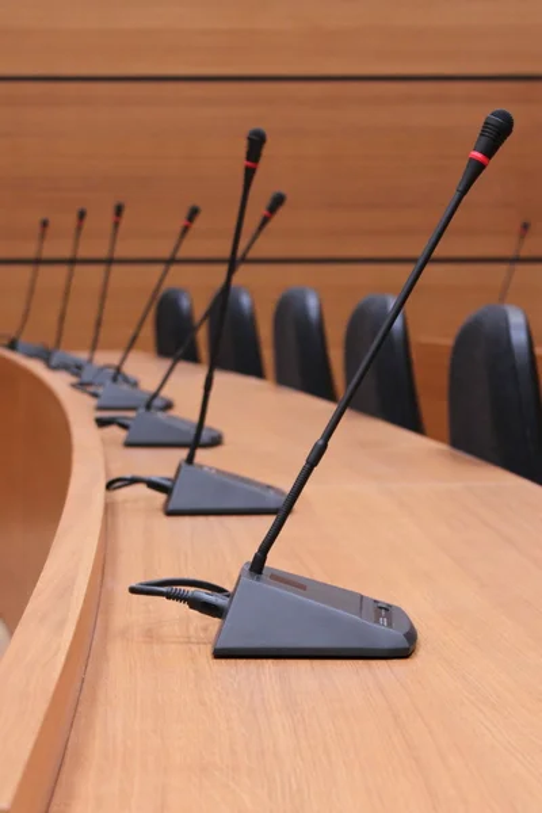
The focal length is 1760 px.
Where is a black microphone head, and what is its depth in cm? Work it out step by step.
Position in the image: (485, 147)
Opposite edges: (460, 193), (507, 110)
Size in pixels = sqrt((507 - 460)**2 + (193 - 110)**2) = 95 px
Physical size ~ 7.2 cm
Depth = focal length * physical size / size in pixels = 1760 * 7.2 / 95 = 133.4 cm
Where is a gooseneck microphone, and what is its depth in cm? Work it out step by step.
Position in the image: (315, 602)
Opposite edges: (286, 655), (497, 110)
Size in pixels = sqrt((497 - 286)**2 + (655 - 110)**2) = 584 px
Physical size ~ 42.8 cm
Depth = focal length * physical size / size in pixels = 1760 * 42.8 / 584 = 129.0 cm
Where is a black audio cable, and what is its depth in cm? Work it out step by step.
Position in the image: (191, 598)
Opposite edges: (130, 584), (228, 602)
Size in pixels = sqrt((228 - 130)**2 + (602 - 584)**2) = 100 px
Physical size ~ 7.5 cm
Depth = focal length * physical size / size in pixels = 1760 * 7.5 / 100 = 132.0 cm
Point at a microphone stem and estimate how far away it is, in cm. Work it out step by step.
Position in the image: (352, 389)
Opposite edges: (252, 571), (458, 191)
Size in pixels = sqrt((458 - 252)**2 + (571 - 191)**2) = 432 px
Physical size ~ 32.4 cm
Depth = focal length * physical size / size in pixels = 1760 * 32.4 / 432 = 132.0 cm
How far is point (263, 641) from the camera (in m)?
1.27
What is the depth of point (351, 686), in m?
1.22
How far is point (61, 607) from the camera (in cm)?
122.2
